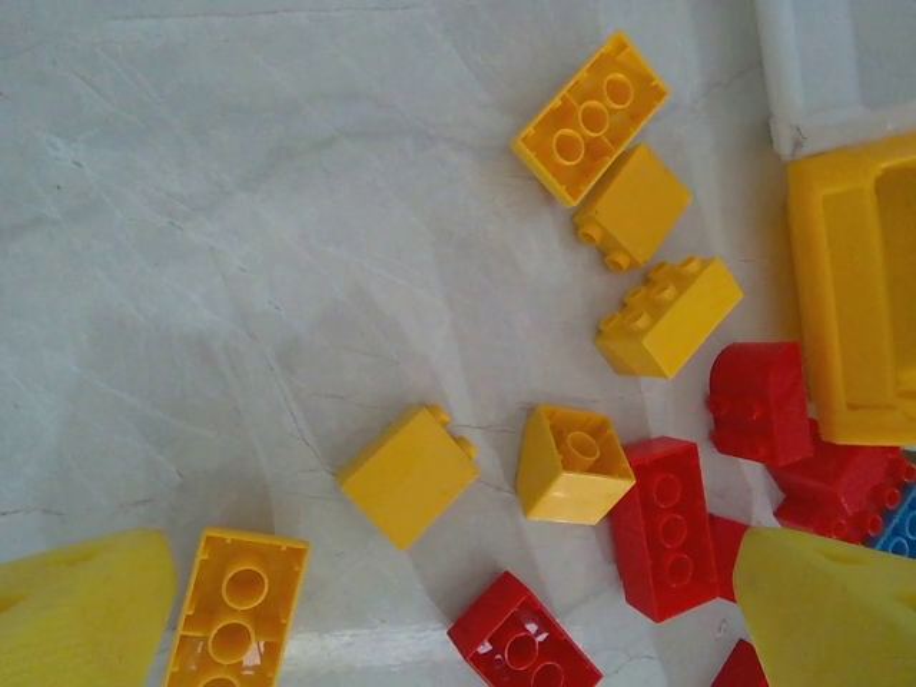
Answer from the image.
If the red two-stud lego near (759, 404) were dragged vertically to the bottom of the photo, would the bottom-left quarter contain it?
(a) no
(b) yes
(a) no
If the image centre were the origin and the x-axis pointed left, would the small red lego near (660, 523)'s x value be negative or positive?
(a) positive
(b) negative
(b) negative
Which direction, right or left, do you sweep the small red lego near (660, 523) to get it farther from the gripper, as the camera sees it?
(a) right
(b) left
(a) right
